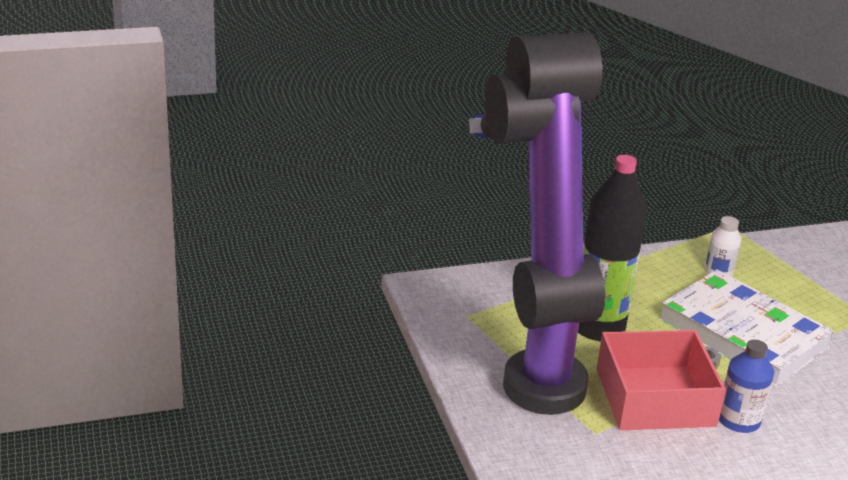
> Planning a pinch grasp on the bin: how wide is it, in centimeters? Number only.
17
